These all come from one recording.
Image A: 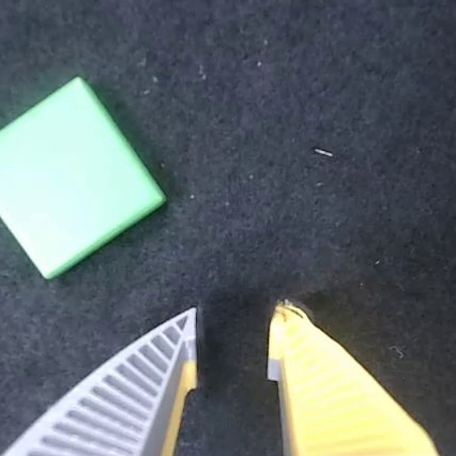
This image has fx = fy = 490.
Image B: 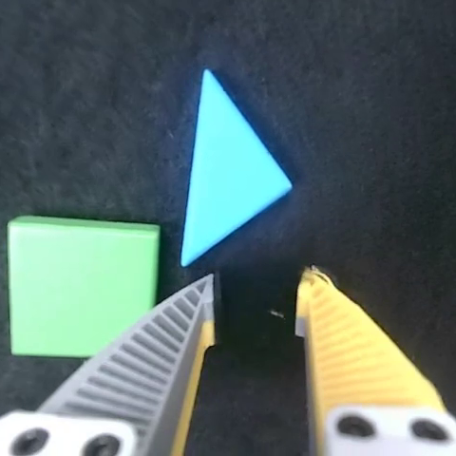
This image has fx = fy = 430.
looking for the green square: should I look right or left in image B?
left
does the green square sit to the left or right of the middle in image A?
left
